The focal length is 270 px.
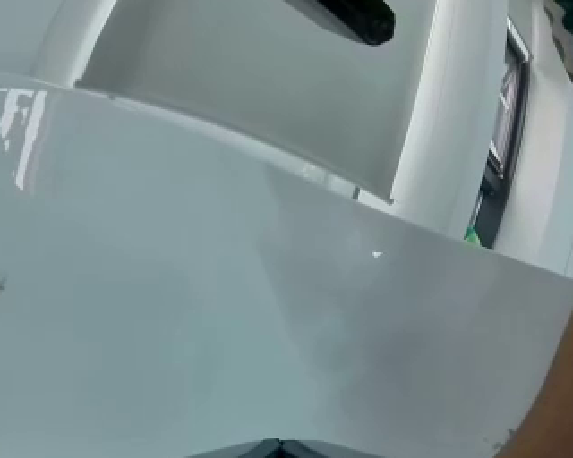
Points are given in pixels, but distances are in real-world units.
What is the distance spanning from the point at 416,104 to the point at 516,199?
2.740 feet

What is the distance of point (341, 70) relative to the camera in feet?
2.103

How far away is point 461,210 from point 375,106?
330mm

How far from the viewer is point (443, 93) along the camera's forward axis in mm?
675

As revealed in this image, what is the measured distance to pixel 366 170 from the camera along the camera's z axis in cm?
70.5

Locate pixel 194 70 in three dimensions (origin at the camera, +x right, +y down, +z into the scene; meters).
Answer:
(-0.172, -0.318, 0.513)

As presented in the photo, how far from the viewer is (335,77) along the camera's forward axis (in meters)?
0.637

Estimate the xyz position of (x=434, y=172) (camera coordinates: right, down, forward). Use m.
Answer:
(0.368, -0.157, 0.664)

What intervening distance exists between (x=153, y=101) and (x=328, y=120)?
371 millimetres

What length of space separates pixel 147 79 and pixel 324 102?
371 mm

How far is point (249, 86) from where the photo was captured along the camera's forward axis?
560mm

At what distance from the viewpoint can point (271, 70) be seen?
57.5cm

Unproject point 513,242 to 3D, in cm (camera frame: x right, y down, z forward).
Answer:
(104.3, -0.5, 107.4)

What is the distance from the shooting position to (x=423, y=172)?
2.252 ft

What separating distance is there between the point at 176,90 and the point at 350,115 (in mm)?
388

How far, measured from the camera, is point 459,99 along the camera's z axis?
2.110 ft

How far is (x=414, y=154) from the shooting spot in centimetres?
71.3
